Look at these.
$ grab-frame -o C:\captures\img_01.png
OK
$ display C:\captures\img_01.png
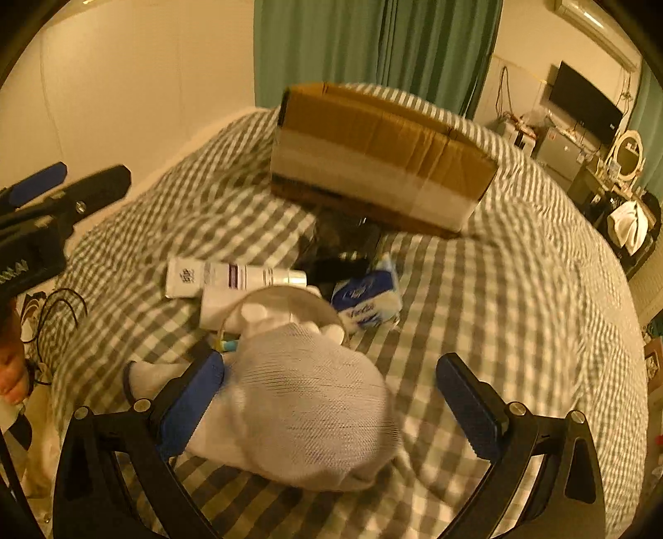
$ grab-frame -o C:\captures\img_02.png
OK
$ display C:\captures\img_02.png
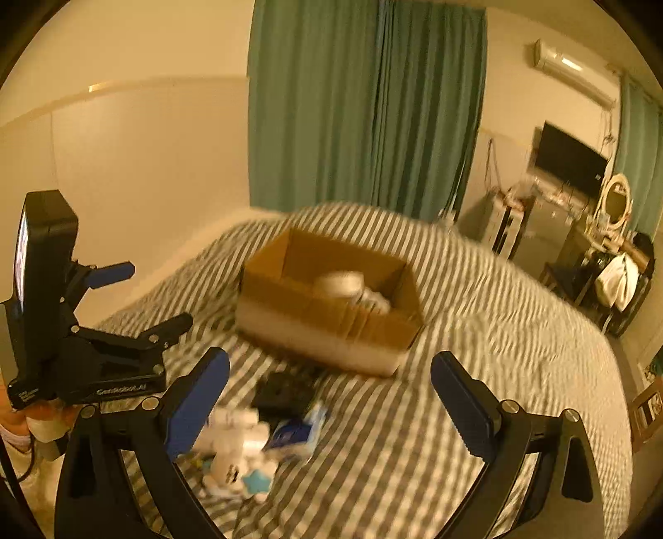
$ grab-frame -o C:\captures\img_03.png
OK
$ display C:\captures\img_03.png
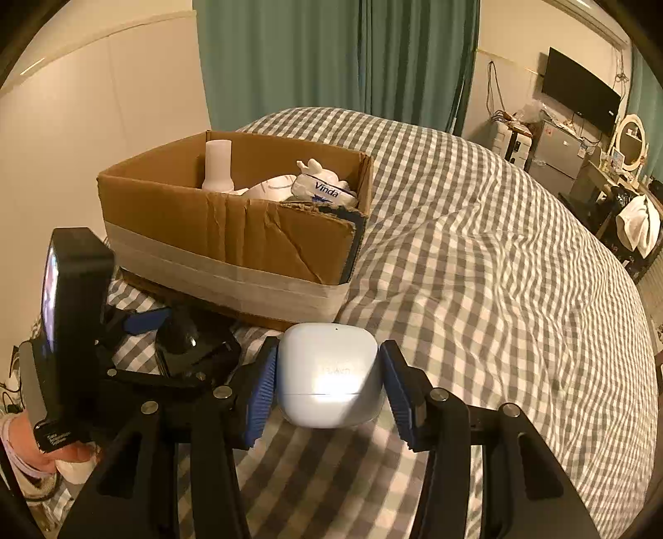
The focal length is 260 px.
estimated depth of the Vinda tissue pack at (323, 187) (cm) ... 18.7
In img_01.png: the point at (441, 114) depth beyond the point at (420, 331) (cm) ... 27.6
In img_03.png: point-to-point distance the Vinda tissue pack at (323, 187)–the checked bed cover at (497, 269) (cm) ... 17.8
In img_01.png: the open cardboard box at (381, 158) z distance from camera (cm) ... 20.8
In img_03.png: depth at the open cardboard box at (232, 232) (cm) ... 13.5
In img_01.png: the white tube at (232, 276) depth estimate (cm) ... 18.5
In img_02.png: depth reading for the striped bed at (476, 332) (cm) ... 36.2
